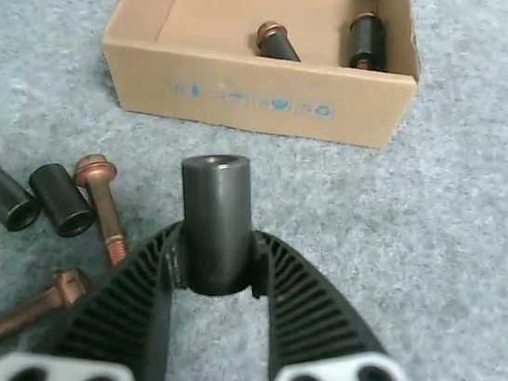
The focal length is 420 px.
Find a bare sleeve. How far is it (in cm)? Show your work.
Position in the image: (217, 213)
Opposite edges: (217, 155), (217, 295)
Size in the image = 295 - 155 = 140 px
Physical size ≈ 3.8 cm
Distance from the camera = focal length · physical size / size in the image = 420 · 3.8 / 140 = 11.4 cm
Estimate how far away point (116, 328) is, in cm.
8.4
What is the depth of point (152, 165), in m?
0.221
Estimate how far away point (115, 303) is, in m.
0.090
